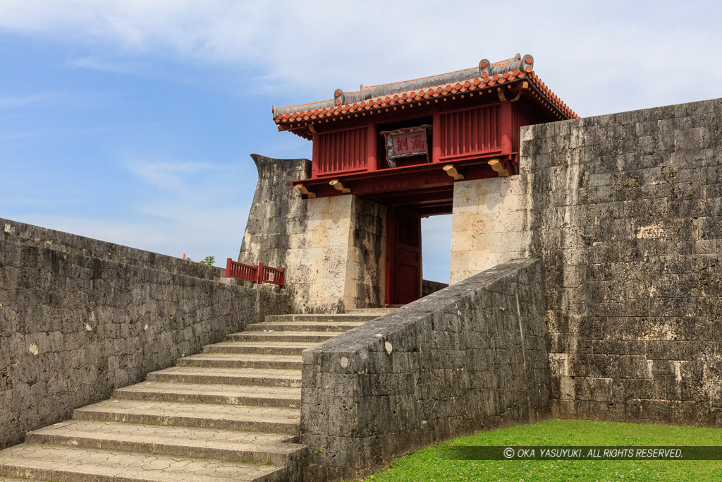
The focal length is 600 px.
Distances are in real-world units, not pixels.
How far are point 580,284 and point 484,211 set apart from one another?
6.89 ft

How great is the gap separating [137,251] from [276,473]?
5.96 m

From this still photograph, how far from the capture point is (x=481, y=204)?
10.9 m

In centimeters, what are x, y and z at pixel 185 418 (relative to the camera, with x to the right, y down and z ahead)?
(-199, 201, 679)

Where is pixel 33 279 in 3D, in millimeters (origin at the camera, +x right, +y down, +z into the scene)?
(-3902, 454, 7172)

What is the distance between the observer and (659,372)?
9133mm

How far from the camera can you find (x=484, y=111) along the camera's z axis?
11031 millimetres

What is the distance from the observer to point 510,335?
8766mm

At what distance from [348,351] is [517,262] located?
205 inches

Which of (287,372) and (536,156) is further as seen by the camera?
(536,156)

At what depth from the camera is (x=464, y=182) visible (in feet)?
36.6

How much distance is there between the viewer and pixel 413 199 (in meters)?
13.0

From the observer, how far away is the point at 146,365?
8.67 metres

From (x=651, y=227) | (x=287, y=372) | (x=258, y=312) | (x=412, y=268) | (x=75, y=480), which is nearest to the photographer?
(x=75, y=480)

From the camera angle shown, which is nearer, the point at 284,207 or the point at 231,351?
the point at 231,351

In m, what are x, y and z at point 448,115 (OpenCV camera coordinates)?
(1.65, -2.37, 11.38)

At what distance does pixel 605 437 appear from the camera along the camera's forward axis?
7457mm

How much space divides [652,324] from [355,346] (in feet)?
18.7

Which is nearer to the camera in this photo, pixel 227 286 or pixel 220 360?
pixel 220 360

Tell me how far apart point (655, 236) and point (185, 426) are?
740 cm

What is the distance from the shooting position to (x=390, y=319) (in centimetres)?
673

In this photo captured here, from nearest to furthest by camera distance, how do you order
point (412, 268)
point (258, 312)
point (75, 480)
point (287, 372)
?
point (75, 480) → point (287, 372) → point (258, 312) → point (412, 268)

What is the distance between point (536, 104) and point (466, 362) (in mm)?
5923
